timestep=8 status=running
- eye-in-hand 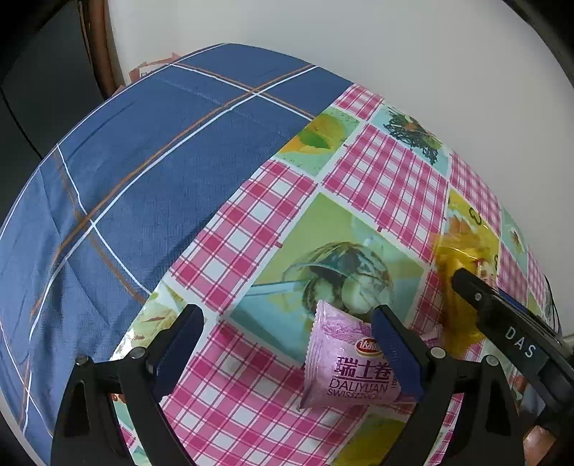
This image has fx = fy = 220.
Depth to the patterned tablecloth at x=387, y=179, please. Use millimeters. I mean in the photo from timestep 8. 191
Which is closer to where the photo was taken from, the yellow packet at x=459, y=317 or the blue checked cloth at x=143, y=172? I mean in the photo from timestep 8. yellow packet
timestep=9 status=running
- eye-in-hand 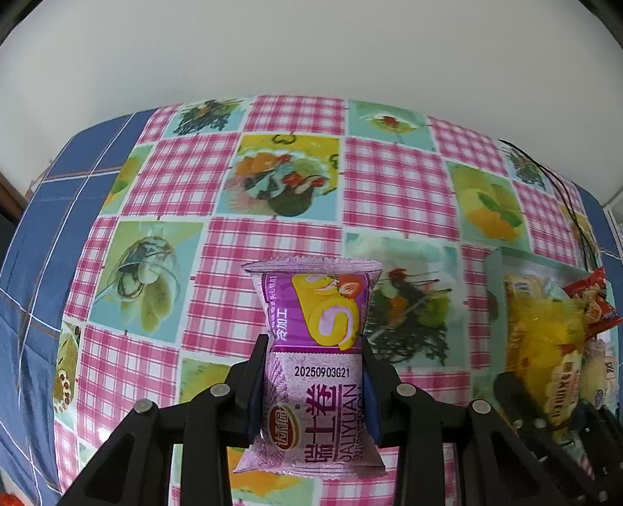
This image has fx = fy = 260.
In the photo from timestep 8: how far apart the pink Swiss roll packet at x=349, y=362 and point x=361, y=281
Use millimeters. 68
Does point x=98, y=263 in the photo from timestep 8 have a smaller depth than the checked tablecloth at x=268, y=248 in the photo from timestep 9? yes
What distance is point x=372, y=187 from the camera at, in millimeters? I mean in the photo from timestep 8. 184
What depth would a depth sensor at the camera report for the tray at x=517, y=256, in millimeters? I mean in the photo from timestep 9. 207
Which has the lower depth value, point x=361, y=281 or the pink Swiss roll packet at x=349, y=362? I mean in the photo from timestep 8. pink Swiss roll packet at x=349, y=362
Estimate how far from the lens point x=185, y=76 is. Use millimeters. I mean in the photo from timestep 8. 223
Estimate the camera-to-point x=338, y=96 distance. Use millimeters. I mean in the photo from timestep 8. 236
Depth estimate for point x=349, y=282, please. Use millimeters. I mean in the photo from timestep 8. 153
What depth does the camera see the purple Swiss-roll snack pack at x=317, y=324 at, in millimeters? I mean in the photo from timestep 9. 91
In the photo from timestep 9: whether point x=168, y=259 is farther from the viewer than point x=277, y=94 no
